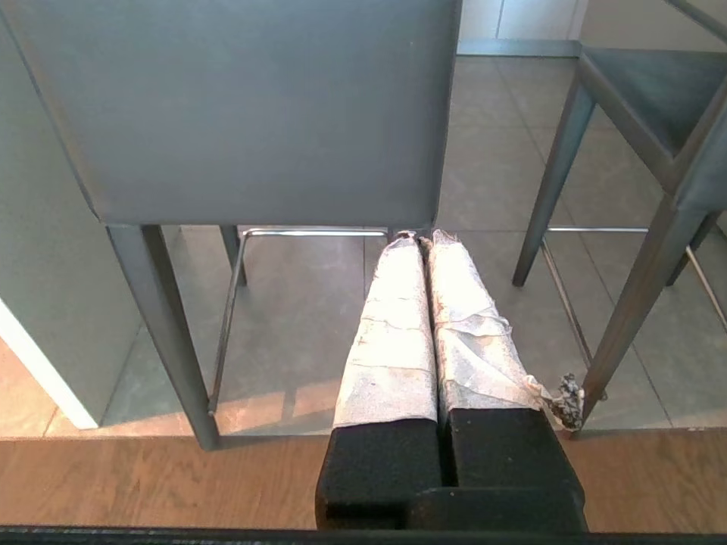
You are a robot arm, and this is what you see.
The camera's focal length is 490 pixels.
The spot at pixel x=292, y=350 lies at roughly 1060mm from the camera.
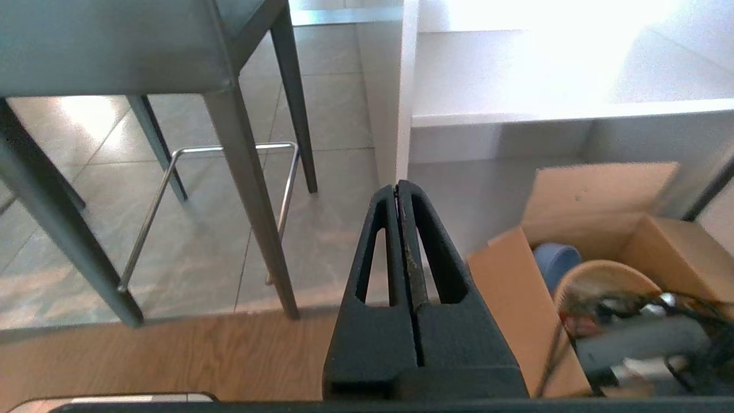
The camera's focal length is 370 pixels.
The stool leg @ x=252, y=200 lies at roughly 567mm from the camera.
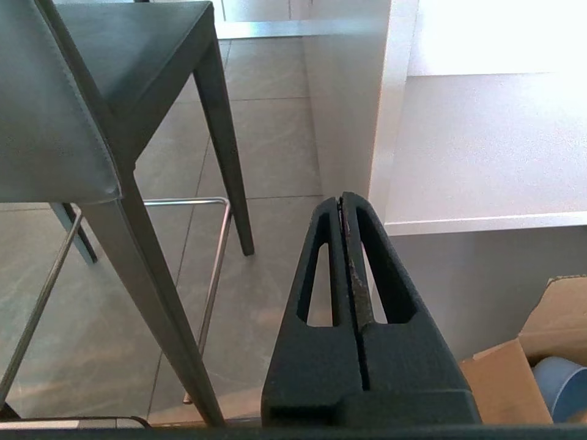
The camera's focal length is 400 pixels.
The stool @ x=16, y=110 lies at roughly 267mm from the camera.
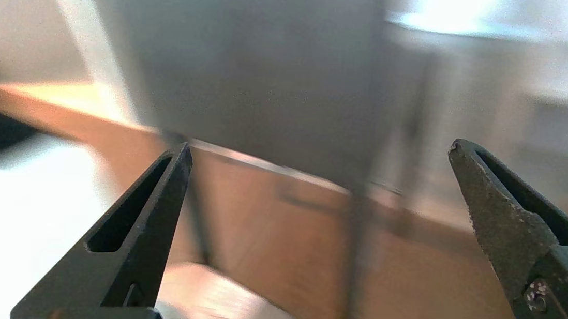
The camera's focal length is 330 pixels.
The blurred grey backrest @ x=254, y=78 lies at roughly 367mm from the camera.
